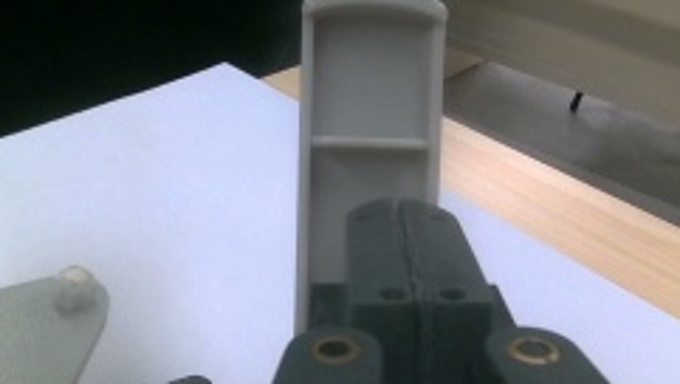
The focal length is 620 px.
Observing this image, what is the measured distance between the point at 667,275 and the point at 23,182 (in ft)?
1.241

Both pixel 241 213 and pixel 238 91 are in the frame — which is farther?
pixel 238 91

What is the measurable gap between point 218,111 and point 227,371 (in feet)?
0.768

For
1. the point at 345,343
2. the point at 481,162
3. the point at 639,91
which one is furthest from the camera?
the point at 639,91

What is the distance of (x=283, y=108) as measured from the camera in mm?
447

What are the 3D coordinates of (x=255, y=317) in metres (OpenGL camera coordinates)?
(-0.039, -0.058, -0.281)

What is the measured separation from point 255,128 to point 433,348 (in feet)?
1.166

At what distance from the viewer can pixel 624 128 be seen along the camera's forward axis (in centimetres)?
184.9

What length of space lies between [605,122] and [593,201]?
1633mm

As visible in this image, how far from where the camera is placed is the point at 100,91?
2.784 ft

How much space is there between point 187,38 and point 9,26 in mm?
260

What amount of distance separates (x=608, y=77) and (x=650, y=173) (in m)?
0.414

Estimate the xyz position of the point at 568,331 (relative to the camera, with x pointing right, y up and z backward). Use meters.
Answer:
(0.104, -0.064, -0.277)

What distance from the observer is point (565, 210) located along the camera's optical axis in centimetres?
38.8

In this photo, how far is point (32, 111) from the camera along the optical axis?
78.7cm

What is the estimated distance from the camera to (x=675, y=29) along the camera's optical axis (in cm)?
125.0

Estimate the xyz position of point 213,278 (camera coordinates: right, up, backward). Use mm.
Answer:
(-63, -43, -302)

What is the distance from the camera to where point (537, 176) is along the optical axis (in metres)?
0.418

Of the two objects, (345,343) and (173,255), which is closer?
(345,343)

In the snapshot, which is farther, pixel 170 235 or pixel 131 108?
pixel 131 108

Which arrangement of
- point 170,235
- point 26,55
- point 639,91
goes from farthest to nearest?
point 639,91
point 26,55
point 170,235

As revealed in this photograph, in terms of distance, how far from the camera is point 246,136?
1.360ft

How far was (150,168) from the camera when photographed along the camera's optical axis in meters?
0.383
